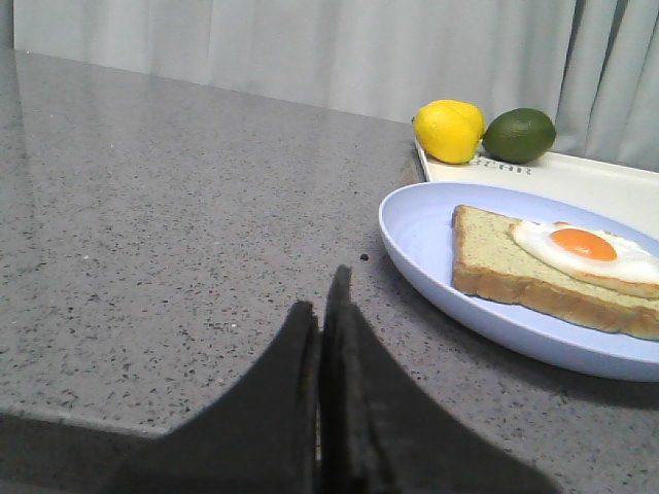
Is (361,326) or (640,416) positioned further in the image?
(640,416)

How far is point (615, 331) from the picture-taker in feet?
0.98

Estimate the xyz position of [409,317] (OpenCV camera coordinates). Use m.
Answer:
(0.045, 0.053, 0.285)

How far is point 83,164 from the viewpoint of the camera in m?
0.41

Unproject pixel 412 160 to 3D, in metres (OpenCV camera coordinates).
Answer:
(0.095, -0.075, 0.586)

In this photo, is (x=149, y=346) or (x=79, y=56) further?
(x=79, y=56)

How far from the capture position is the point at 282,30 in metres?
0.73

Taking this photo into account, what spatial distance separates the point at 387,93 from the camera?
2.509 feet

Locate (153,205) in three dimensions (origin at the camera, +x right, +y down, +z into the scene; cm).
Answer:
(-12.6, -1.3, 36.1)

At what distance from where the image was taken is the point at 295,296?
0.929 feet

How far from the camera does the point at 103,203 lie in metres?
0.35

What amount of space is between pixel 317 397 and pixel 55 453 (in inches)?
5.32

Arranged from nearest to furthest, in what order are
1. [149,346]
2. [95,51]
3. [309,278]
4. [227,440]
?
[227,440] → [149,346] → [309,278] → [95,51]

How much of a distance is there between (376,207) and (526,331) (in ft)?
0.70

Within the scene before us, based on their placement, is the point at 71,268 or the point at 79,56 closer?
the point at 71,268

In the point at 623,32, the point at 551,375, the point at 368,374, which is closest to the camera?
the point at 368,374

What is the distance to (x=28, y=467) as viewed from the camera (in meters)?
0.19

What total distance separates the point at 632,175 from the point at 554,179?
153 millimetres

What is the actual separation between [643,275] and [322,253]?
0.20m

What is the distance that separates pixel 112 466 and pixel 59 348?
0.191 feet

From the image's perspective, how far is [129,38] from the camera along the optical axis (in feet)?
2.44

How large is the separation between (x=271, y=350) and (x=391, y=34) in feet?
2.32

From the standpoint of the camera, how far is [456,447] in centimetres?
6.5
